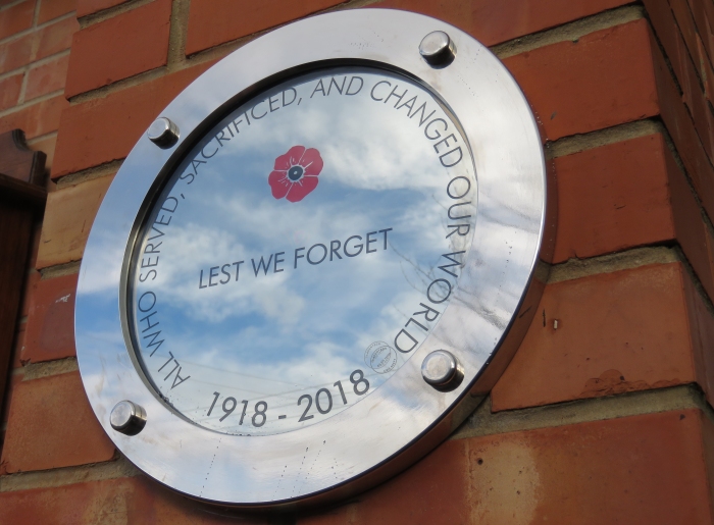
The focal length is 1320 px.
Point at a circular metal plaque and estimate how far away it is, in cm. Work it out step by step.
Location: (312, 262)
Endpoints: (145, 470), (483, 50)
Size in the image = √((483 − 145)² + (470 − 50)²) = 539 px
True size ≈ 33.6 cm
Distance from the camera = focal length × true size / size in the image = 1320 × 33.6 / 539 = 82.3 cm
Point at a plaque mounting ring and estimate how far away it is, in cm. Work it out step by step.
Location: (398, 397)
Endpoints: (161, 482), (496, 58)
Size in the image = √((496 − 161)² + (482 − 58)²) = 540 px
True size ≈ 32.5 cm
Distance from the camera = focal length × true size / size in the image = 1320 × 32.5 / 540 = 79.4 cm
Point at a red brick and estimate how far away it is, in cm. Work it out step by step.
Location: (603, 338)
Endpoints: (491, 394), (684, 304)
Size in the image = √((684 − 491)² + (394 − 304)²) = 213 px
True size ≈ 12.1 cm
Distance from the camera = focal length × true size / size in the image = 1320 × 12.1 / 213 = 75.0 cm
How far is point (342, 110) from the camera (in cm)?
86.3
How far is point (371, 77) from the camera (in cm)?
86.0
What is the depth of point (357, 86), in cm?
86.3
